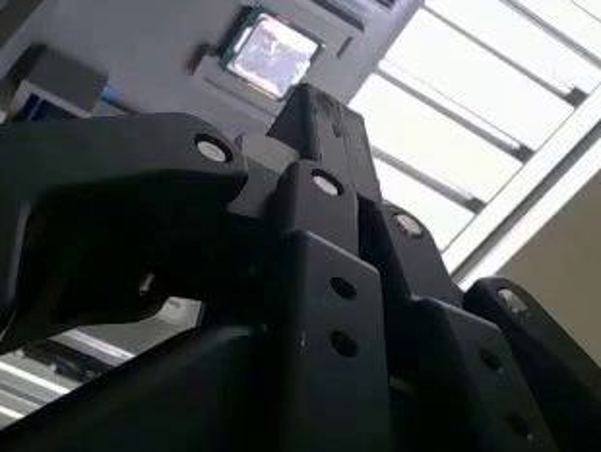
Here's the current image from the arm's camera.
**So how far away from us is pixel x=336, y=361 in this picture?**
In camera coordinates, pixel x=336, y=361 has a depth of 8.1 centimeters.

**Pixel x=30, y=233 — depth?**
The distance between the camera and pixel x=30, y=233 comes out to 8.7 centimeters.

**Of pixel x=340, y=226 and pixel x=260, y=43, which lies nearer to the camera?**
Measured from the camera, the closer of pixel x=340, y=226 and pixel x=260, y=43 is pixel x=340, y=226.

**how far away is pixel x=231, y=146 from the camera in this shot**
The depth at pixel x=231, y=146 is 11.6 centimeters.

